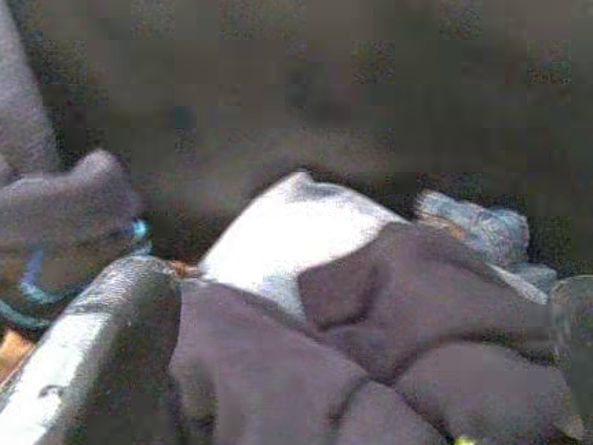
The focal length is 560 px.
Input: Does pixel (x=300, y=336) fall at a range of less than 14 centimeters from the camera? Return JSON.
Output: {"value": false}
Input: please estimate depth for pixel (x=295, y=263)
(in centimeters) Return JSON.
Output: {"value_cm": 28.9}
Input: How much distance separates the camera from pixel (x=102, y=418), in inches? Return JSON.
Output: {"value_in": 2.6}
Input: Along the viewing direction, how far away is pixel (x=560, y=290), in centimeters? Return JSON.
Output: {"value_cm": 9.9}
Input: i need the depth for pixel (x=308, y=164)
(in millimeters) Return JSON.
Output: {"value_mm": 302}
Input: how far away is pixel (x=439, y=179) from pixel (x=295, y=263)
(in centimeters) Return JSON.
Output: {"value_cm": 8.5}
